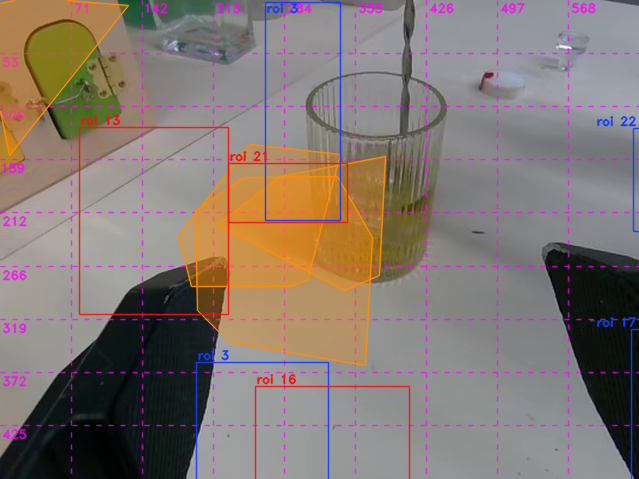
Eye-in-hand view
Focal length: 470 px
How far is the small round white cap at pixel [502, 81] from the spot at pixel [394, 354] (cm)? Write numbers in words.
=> twenty-nine centimetres
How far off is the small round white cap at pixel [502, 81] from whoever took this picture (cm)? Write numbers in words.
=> forty centimetres
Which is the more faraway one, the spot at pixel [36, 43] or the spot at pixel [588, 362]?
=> the spot at pixel [36, 43]
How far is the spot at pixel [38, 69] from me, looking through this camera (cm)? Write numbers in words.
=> thirty centimetres
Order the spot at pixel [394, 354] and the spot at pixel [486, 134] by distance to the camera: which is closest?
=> the spot at pixel [394, 354]
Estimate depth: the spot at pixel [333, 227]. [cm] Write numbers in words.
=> twenty-five centimetres
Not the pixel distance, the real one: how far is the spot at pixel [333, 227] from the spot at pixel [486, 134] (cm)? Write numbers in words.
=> eighteen centimetres
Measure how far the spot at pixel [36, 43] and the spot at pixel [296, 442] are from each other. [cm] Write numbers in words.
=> twenty-eight centimetres
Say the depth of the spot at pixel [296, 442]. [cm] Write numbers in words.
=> twenty centimetres
